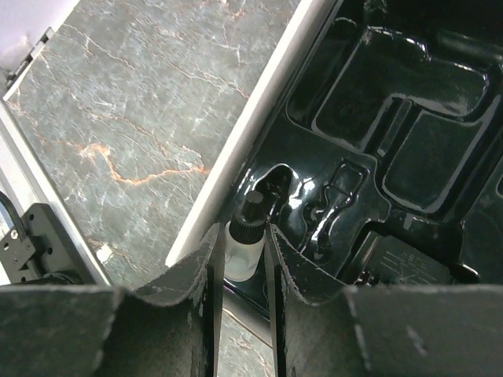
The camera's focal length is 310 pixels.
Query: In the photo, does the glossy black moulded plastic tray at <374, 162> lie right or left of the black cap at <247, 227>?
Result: Right.
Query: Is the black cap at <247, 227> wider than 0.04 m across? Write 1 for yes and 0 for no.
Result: 0
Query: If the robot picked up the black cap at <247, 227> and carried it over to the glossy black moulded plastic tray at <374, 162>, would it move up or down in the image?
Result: Up.
